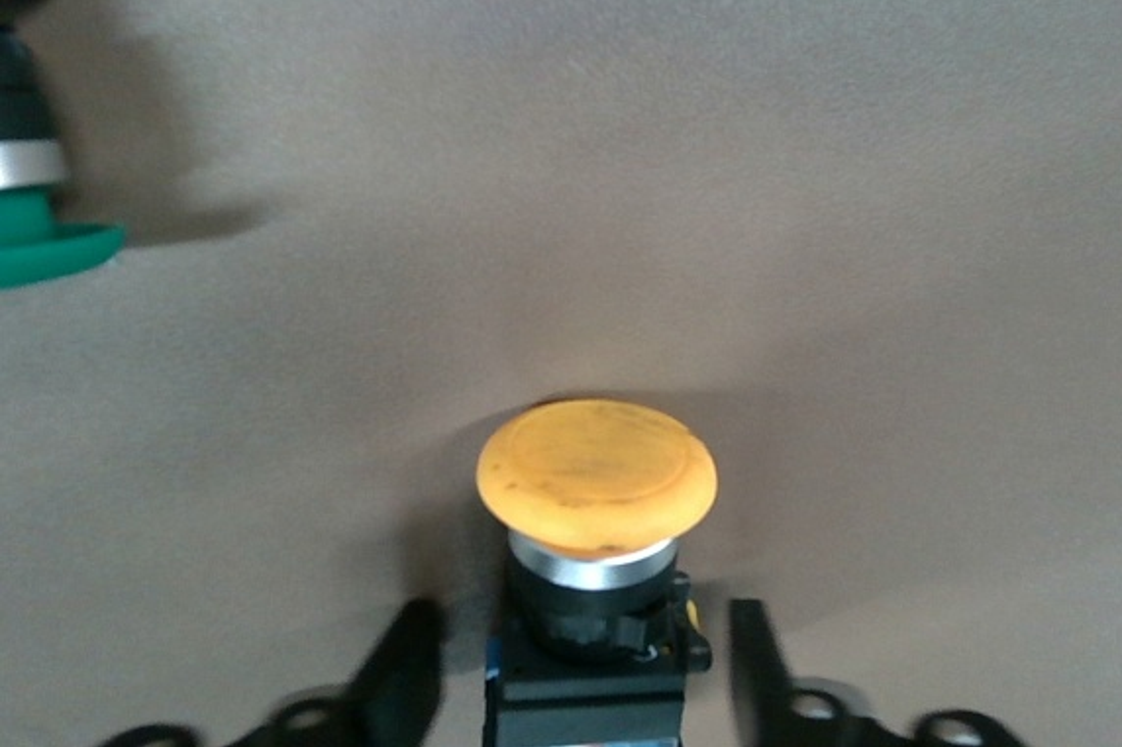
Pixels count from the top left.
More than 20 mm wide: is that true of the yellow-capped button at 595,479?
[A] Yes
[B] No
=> A
